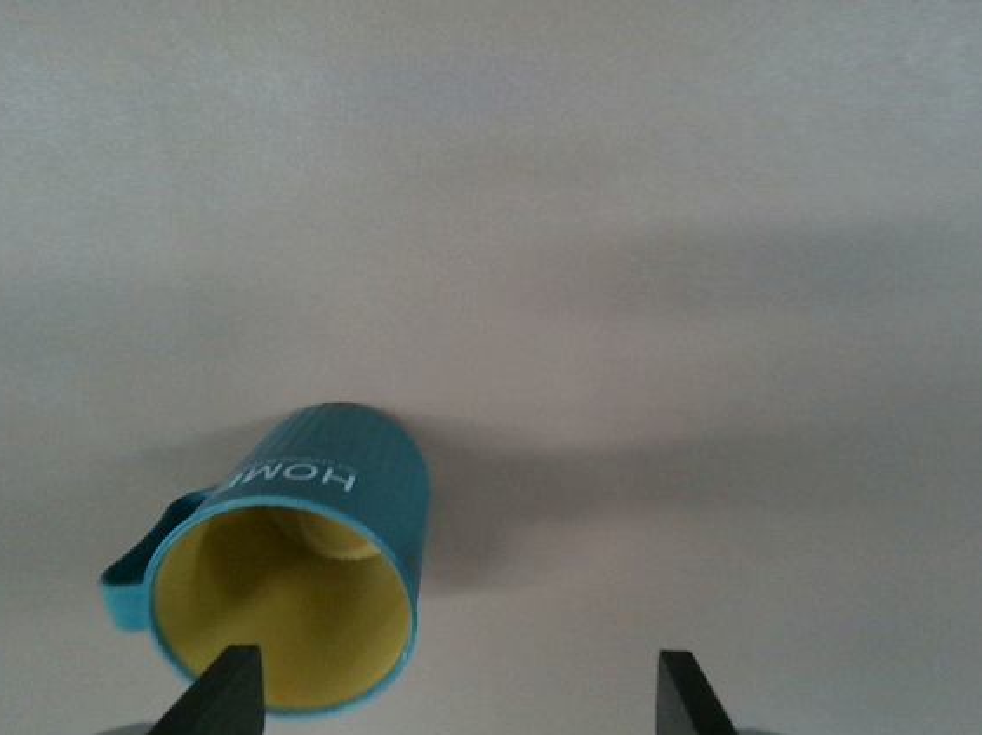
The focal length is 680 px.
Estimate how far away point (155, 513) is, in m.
0.292
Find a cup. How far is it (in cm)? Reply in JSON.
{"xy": [291, 560], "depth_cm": 29.1}
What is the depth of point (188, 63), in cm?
23.3
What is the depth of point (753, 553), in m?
0.313
